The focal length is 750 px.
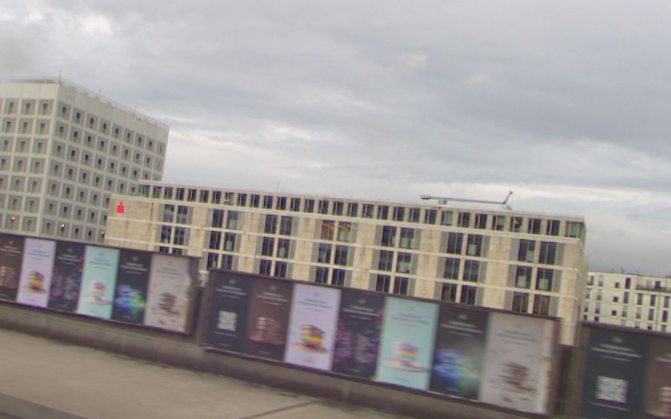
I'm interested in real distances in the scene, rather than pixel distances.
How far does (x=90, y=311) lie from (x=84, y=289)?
0.30m

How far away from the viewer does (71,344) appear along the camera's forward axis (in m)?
9.03

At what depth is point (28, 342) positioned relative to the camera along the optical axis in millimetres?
8605

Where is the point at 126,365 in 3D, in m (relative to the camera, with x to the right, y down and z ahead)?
(-2.41, 1.67, 8.08)

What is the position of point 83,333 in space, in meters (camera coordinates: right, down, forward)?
(-3.29, 1.51, 9.13)

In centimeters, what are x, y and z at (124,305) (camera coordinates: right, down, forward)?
(-267, 112, 889)

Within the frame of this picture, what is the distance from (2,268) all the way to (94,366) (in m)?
2.75

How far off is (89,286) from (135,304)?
76 cm

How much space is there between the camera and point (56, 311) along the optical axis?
933 centimetres

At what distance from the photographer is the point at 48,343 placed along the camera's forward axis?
8.72 metres

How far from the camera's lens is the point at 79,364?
774cm

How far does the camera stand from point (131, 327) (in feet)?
29.2

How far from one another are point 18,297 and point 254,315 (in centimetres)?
346

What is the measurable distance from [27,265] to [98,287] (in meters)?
1.23

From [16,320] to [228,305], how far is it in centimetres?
324

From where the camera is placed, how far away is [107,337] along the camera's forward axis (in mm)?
8983

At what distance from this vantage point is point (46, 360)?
7642 millimetres

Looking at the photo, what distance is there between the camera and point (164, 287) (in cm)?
873
